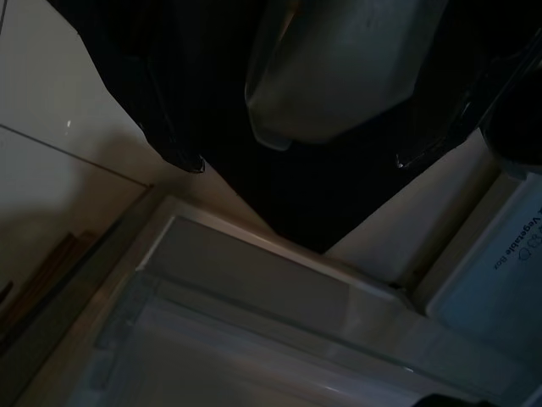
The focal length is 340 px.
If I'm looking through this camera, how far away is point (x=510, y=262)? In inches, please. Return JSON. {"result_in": 22.4}
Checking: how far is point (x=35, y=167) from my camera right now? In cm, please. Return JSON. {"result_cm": 57.8}
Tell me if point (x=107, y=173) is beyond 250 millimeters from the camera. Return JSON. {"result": true}
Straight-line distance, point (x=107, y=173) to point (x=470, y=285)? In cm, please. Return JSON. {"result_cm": 67.6}
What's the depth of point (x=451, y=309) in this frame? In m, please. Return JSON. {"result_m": 0.629}
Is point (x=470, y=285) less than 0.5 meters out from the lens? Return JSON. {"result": false}
